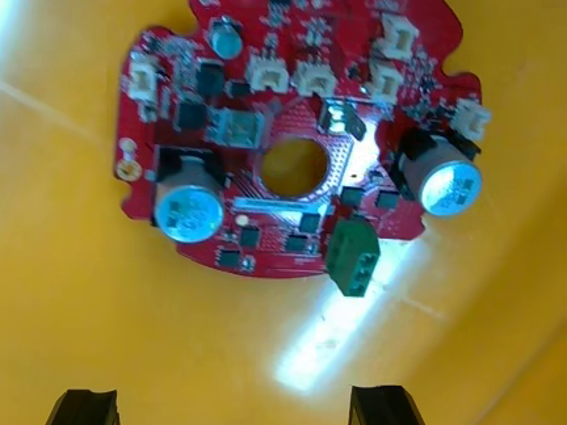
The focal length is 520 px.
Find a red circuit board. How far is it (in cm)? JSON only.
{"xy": [289, 5], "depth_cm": 11.5}
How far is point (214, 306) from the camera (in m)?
0.155
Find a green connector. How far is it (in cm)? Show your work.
Position in the image: (352, 256)
Opposite edges: (340, 289), (364, 220)
Size in the image = sqrt((364 - 340)^2 + (289 - 220)^2) = 73 px
Actual size: about 2.0 cm
Depth = focal length * actual size / size in the image = 520 * 2.0 / 73 = 14.2 cm
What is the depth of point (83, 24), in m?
0.123
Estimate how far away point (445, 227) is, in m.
0.157
